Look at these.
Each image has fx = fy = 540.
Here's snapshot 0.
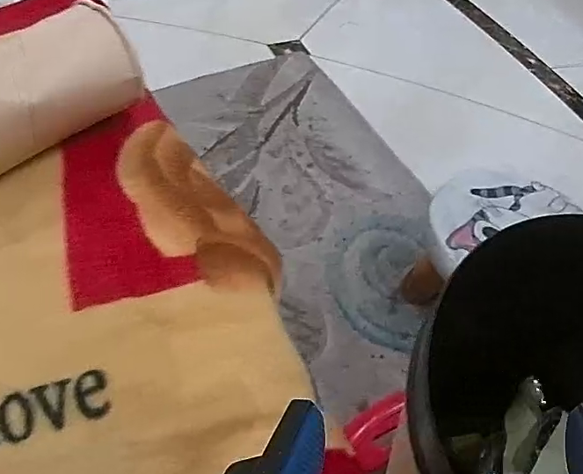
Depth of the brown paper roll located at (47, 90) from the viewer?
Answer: Around 22cm.
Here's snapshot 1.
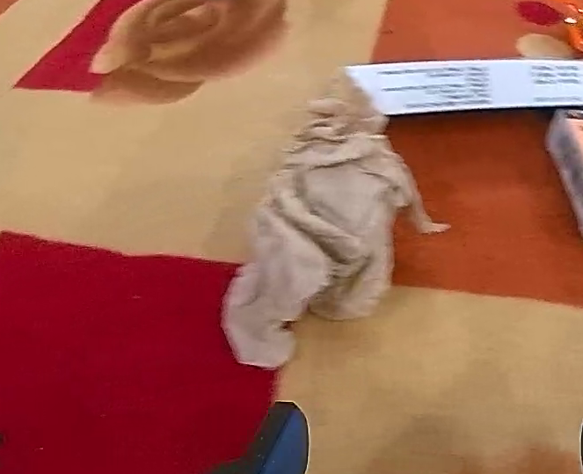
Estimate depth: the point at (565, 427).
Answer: Somewhere near 14cm.
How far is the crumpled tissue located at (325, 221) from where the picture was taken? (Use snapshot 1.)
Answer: Somewhere near 15cm.
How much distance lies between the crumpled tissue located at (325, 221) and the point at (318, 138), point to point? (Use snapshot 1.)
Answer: I get 3cm.
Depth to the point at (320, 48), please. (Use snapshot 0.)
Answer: About 125cm.
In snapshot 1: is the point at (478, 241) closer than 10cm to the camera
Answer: no
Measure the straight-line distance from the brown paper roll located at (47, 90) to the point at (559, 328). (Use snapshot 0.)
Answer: Around 30cm.
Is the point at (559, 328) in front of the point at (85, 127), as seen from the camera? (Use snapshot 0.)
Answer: no
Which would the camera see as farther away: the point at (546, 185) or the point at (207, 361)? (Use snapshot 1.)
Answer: The point at (546, 185) is the farther one.
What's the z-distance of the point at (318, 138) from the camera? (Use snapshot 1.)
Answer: Maybe 17cm.
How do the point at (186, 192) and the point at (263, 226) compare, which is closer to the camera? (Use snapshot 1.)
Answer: The point at (263, 226) is nearer.
